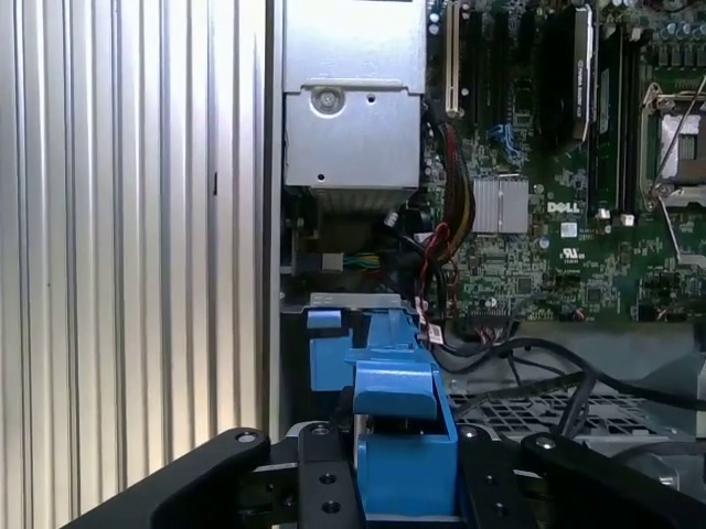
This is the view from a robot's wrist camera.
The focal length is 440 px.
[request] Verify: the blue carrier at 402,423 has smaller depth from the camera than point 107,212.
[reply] Yes.
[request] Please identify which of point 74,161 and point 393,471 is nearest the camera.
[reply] Point 393,471.
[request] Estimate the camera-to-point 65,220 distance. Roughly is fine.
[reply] 14 inches.
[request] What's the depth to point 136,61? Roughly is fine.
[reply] 14 inches.
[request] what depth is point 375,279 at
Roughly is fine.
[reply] 12 inches.
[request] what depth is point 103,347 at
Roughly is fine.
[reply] 14 inches.
